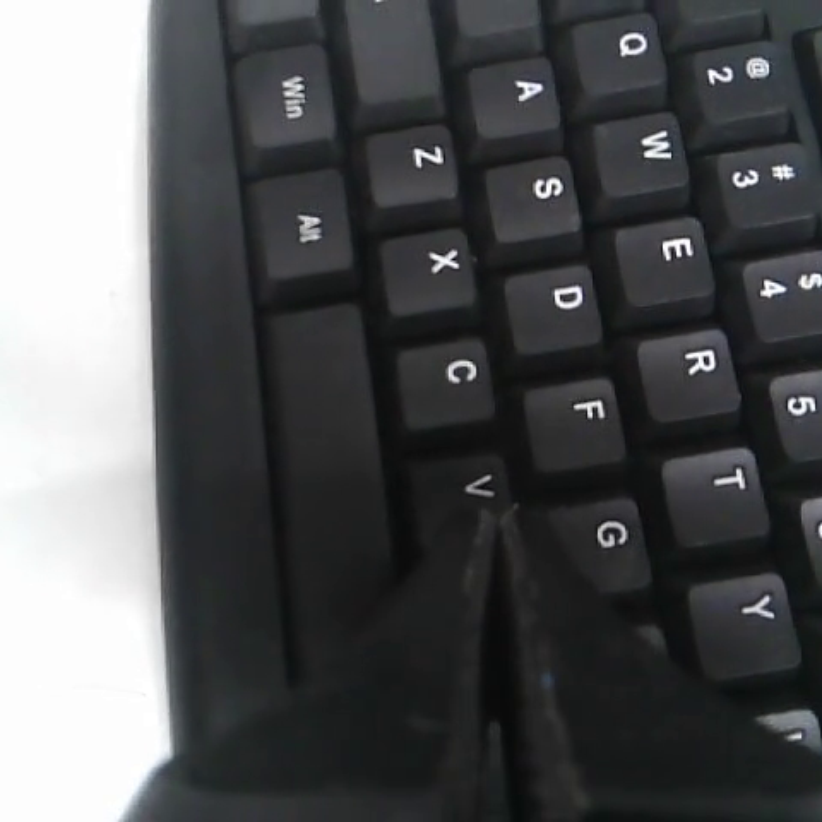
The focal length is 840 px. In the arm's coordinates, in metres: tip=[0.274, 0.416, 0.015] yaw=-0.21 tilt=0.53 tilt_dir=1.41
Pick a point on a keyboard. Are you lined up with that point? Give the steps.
Keyboard: at (677, 257)
Spot straight below the gripper: (495, 609)
Offset right in the image ≈ 0.029 m
Offset up in the image ≈ 0.055 m
Image right, in the arm's axes = (cos(yaw), sin(yaw)) = (cos(-0.21), sin(-0.21)) = (0.978, -0.208)
Image up, in the arm's axes = (-sin(yaw), cos(yaw)) = (0.208, 0.978)
Move = offset right · image right + offset up · image up = 0.029 · (0.978, -0.208) + 0.055 · (0.208, 0.978) = (0.040, 0.048) m
New position = tip + move = (0.274, 0.416) + (0.040, 0.048) = (0.314, 0.464) m
Distance to move = √(0.040² + 0.048²) = 0.062 m
Lined up (within 0.02 m)? 0.062 ≥ 0.02, so no
